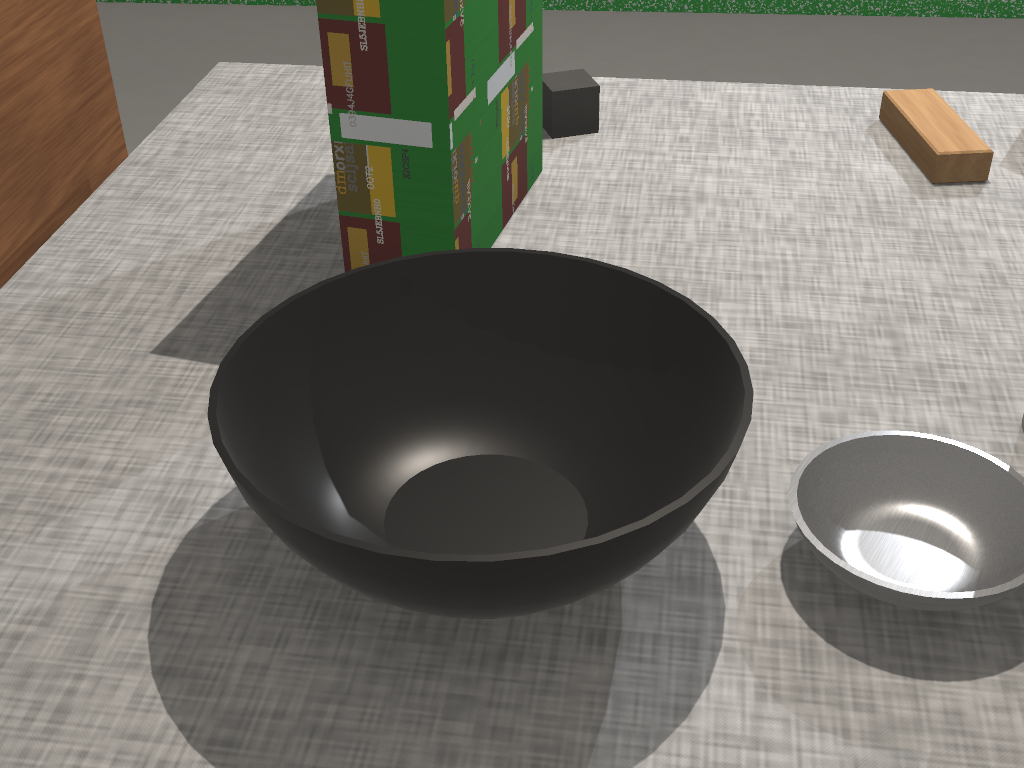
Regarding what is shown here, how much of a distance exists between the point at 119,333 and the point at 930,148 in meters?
0.471

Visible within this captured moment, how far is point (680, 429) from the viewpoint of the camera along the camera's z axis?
0.481m

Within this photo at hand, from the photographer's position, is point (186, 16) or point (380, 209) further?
point (186, 16)

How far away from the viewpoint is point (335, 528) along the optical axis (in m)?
0.468

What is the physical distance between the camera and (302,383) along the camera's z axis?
496 millimetres

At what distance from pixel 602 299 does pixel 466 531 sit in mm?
114

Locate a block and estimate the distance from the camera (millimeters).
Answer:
(935,136), 737 millimeters

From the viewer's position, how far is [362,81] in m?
0.577

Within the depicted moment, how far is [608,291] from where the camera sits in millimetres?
513

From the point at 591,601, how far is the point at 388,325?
0.493 feet

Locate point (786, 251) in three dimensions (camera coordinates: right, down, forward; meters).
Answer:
(0.148, -0.072, 0.665)

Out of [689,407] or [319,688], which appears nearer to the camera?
[319,688]

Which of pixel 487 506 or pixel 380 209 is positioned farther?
pixel 380 209

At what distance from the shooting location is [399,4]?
0.550 meters

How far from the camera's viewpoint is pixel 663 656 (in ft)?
1.406

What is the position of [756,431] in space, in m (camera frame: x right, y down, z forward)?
(0.106, 0.021, 0.534)

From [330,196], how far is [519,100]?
0.130 m

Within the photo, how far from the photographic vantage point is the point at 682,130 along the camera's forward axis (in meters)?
0.801
